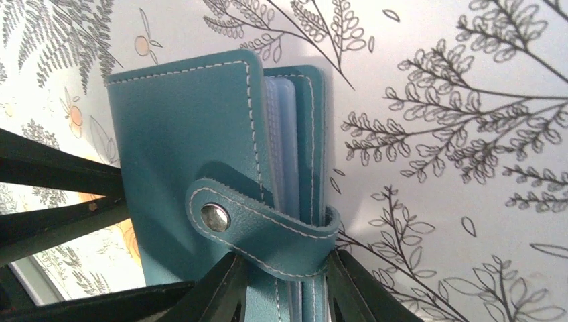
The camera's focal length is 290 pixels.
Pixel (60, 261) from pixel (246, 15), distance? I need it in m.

0.222 meters

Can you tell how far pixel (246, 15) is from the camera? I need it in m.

0.092 meters

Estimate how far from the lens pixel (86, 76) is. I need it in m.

0.140 meters

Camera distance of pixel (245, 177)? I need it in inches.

3.2 inches

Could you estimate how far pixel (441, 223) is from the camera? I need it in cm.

7.8 centimeters

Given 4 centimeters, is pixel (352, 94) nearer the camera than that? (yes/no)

no

